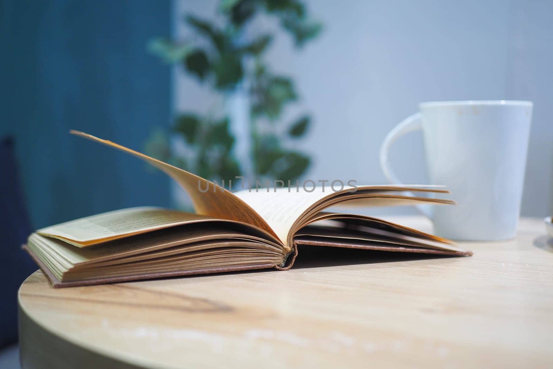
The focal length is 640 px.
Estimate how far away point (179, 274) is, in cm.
37.2
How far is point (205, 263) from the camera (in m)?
0.38
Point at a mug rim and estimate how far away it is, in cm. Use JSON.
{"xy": [477, 102], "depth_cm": 46.4}
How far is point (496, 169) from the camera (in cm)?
47.3
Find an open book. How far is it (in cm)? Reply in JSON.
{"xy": [225, 230], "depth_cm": 39.2}
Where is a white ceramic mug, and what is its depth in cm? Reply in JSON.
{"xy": [471, 163], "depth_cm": 47.5}
